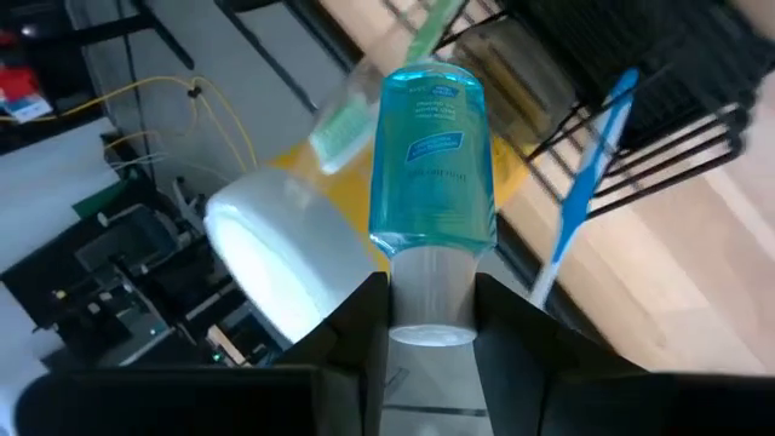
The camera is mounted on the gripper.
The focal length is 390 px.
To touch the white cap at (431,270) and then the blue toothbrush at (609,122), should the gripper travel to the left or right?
right
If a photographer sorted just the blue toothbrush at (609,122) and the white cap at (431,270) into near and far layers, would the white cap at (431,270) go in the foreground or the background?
the foreground
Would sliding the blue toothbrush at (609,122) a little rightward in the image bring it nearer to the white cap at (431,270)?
no
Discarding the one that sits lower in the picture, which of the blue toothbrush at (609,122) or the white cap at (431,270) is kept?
the blue toothbrush
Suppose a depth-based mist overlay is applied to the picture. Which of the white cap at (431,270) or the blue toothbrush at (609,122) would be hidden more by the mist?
the blue toothbrush
